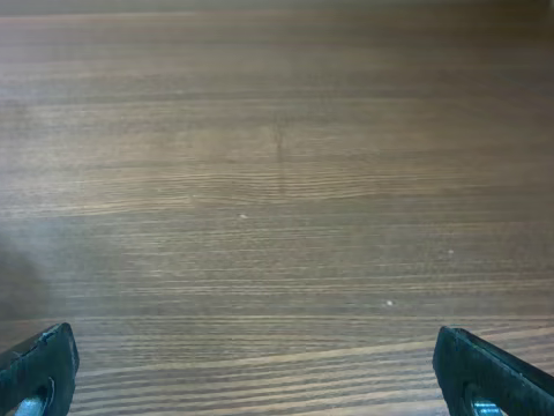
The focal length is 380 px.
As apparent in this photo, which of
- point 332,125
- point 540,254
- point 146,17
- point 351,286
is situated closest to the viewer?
point 351,286

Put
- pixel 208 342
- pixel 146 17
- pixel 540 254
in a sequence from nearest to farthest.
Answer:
1. pixel 208 342
2. pixel 540 254
3. pixel 146 17

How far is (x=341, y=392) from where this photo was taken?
207 millimetres

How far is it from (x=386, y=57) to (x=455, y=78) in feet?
0.276

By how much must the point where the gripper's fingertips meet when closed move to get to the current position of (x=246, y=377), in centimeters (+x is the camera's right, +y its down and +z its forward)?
(-1.4, 6.0, 11.5)

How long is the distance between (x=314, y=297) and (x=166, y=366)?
0.099 m

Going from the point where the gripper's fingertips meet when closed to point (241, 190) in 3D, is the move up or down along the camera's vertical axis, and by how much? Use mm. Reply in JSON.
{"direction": "up", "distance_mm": 49}

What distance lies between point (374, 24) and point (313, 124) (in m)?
0.257

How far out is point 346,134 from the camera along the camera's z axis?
14.07 inches

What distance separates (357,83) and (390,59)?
3.08 inches

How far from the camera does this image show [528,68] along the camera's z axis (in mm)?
458

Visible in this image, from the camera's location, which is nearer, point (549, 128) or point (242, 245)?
point (242, 245)

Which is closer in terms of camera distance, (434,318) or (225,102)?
(434,318)

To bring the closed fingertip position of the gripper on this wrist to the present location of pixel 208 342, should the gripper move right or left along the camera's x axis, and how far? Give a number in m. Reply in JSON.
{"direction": "left", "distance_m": 0.038}

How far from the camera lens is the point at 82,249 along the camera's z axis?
0.260m

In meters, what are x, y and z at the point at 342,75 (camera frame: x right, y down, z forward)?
(0.074, -0.151, 0.429)

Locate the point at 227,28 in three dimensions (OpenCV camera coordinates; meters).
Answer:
(-0.066, -0.242, 0.500)

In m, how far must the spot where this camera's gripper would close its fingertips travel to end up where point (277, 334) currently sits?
0.138

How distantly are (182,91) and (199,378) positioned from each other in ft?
0.961

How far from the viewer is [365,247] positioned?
0.272m

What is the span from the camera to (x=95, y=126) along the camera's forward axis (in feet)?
1.147

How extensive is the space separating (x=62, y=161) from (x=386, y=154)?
28.5 centimetres

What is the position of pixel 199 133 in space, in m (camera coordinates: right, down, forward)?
(-0.073, -0.070, 0.349)

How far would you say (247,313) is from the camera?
0.769 ft

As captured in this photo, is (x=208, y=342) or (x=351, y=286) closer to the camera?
(x=208, y=342)

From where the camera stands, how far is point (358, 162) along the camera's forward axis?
332mm

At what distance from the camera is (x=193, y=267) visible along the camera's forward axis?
25.4cm
